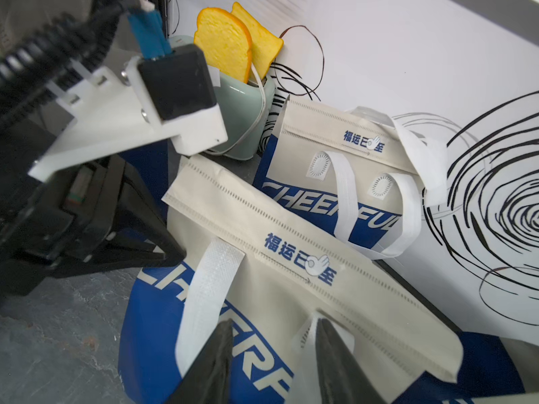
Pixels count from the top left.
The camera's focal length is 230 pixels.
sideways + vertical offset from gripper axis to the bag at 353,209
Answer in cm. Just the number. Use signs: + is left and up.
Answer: [-8.1, -2.5]
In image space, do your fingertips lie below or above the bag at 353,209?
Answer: below
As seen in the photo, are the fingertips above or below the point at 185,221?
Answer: below
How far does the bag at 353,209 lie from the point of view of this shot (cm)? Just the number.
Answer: 23.7
